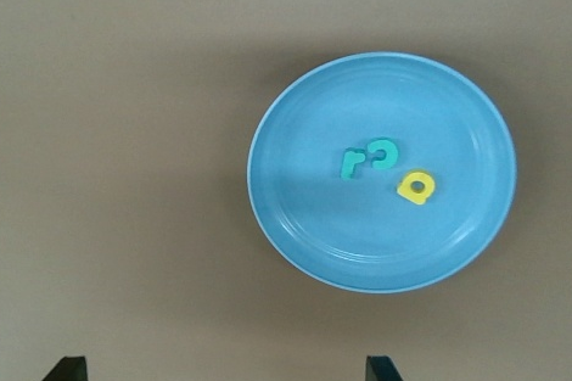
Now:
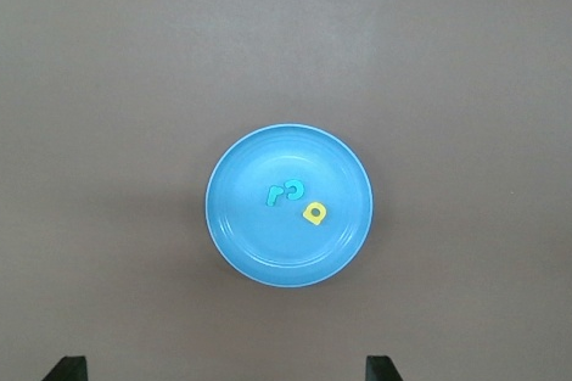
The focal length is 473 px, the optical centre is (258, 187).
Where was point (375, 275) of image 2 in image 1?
[511, 270]
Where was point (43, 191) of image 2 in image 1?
[35, 172]
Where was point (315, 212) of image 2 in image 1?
[418, 186]
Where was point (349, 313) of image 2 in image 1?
[469, 319]
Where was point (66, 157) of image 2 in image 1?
[53, 125]
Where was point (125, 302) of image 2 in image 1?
[162, 303]
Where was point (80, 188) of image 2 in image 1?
[80, 165]
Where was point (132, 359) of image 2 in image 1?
[180, 365]
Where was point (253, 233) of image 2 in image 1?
[322, 217]
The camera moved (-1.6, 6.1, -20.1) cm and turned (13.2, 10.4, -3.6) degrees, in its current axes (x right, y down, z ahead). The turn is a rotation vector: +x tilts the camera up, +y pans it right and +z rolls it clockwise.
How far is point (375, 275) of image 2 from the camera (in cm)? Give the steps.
Match in image 1: (511, 270)
Lens distortion: small
Corrected for the turn = (511, 270) rotated by (-13.2, -10.4, 3.6) degrees = (414, 392)
Parallax in y = 392 - 275 = 117 px
Pixels from centre = 392 - 187 = 205 px
Depth = (focal length × move down - pixels from centre × move ahead) / parallax = (473 × 6.1 - 205 × (-20.1)) / 117 = (2885.3 - (-4120.5)) / 117 = 7005.8 / 117 = 59.9 cm
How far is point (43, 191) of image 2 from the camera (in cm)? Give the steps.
Match in image 1: (35, 172)
Lens distortion: small
Corrected for the turn = (35, 172) rotated by (-13.2, -10.4, 3.6) degrees = (-89, 268)
Parallax in x = -89 - 43 = -132 px
Pixels from centre = -89 - 258 = -347 px
Depth = (focal length × move right - pixels from centre × move ahead) / parallax = (473 × (-1.6) - (-347) × (-20.1)) / (-132) = (-756.8 - 6974.7) / (-132) = -7731.5 / (-132) = 58.6 cm
